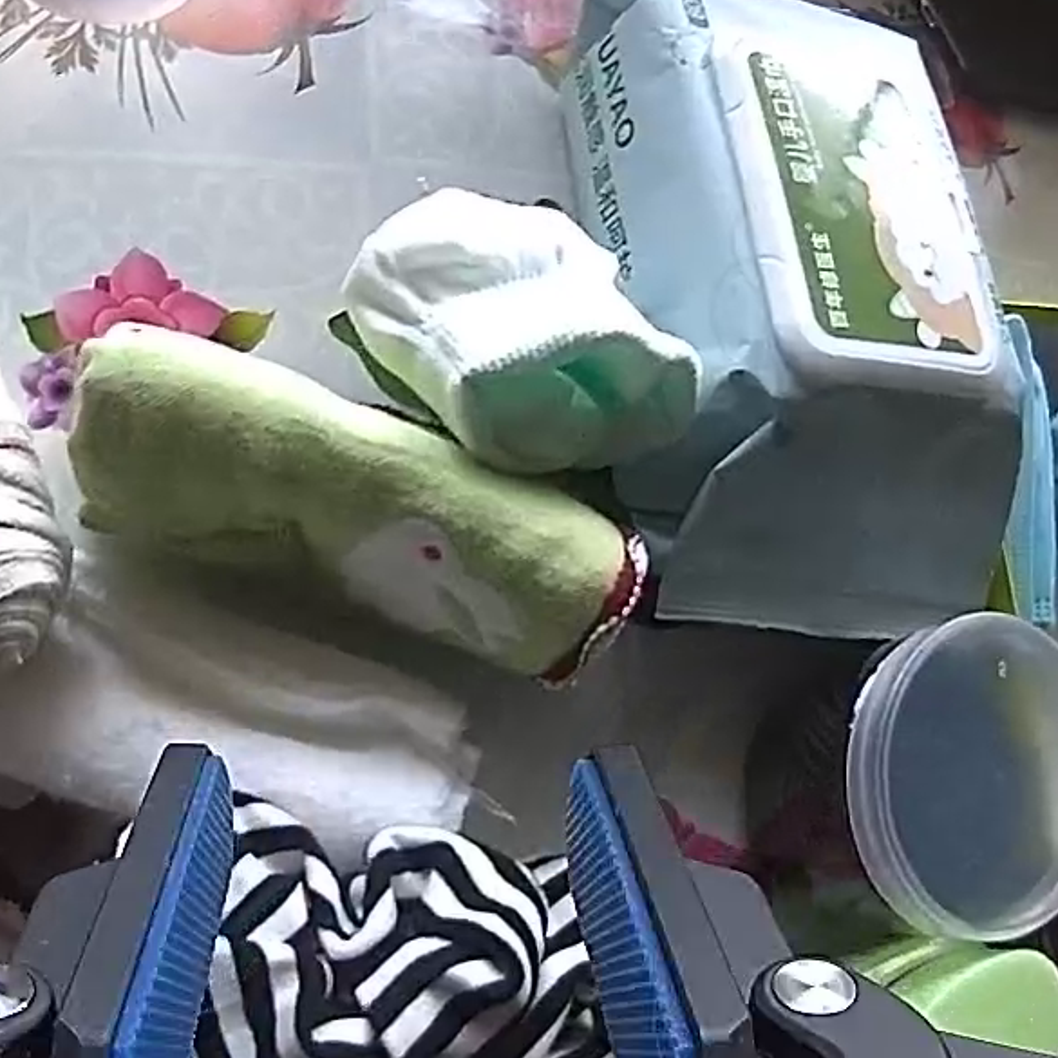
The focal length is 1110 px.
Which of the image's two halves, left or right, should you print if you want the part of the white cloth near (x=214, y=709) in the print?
Left
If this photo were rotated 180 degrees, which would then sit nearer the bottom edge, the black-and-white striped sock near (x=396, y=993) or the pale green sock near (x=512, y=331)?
The pale green sock
